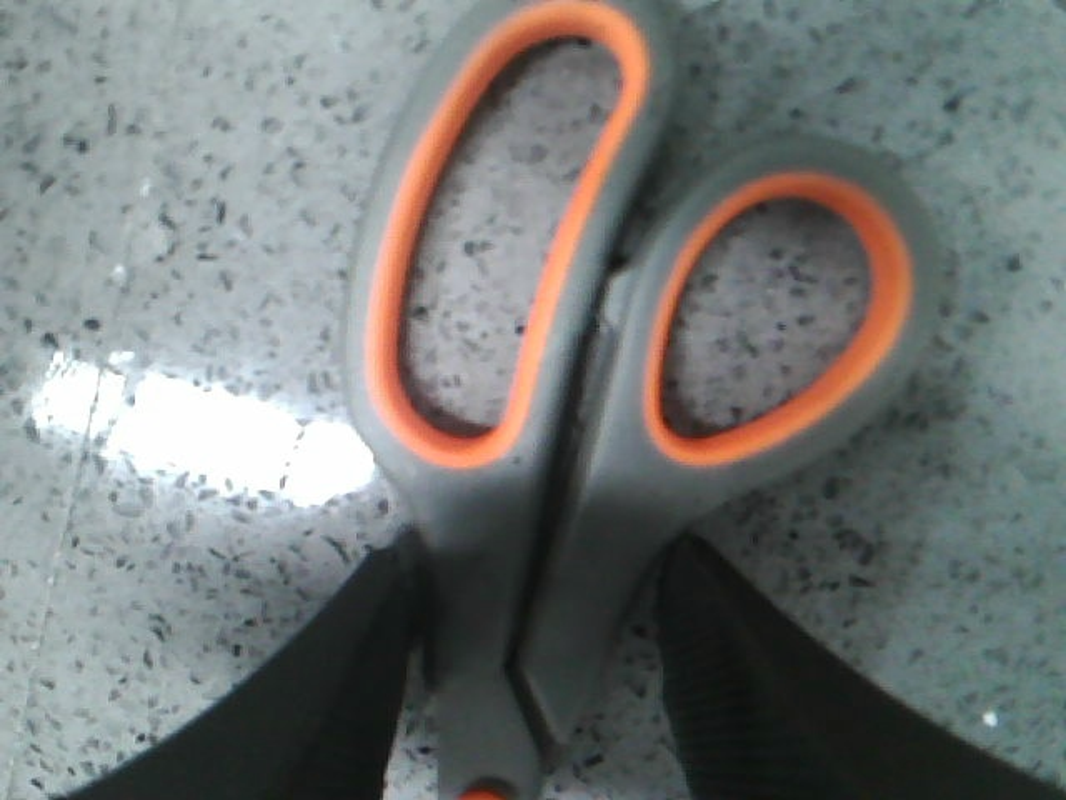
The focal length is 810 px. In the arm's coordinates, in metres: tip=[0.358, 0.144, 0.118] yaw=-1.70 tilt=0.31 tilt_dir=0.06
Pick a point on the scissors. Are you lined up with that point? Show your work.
Scissors: pixel (550, 512)
Spot straight below the gripper: (544, 604)
Error right in the image: about 0.001 m
Error up in the image: about 0.013 m
Image right, in the arm's axes = (cos(yaw), sin(yaw)) = (cos(-1.70), sin(-1.70)) = (-0.129, -0.992)
Image up, in the arm's axes = (-sin(yaw), cos(yaw)) = (0.992, -0.129)
Move = error right * image right + error up * image up = 0.001 * (-0.129, -0.992) + 0.013 * (0.992, -0.129) = (0.013, -0.003) m
Goal = tip + move = (0.358, 0.144) + (0.013, -0.003) = (0.371, 0.141) m
Length of the move = sqrt(0.013^2 + (-0.003)^2) = 0.013 m
Lined up (within 0.02 m)? 0.013 < 0.02, so yes
